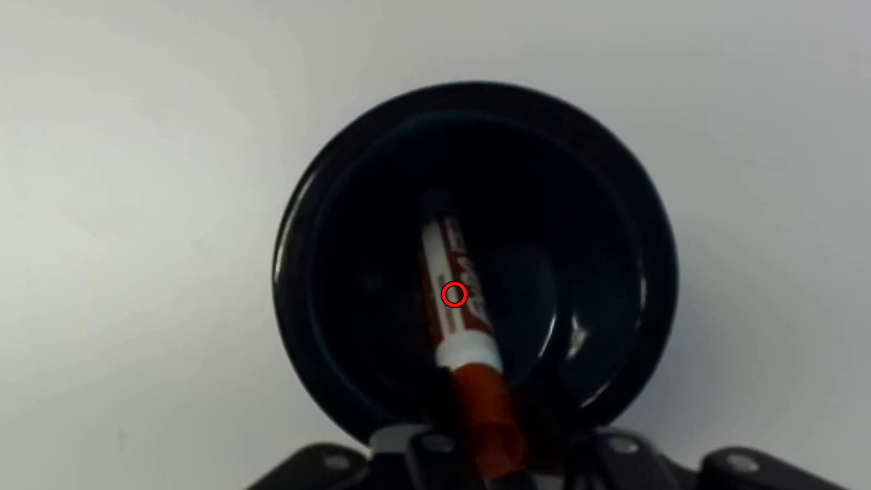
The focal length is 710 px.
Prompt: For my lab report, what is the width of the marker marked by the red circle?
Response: roughly 1.6 cm

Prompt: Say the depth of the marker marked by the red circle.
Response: roughly 19.5 cm

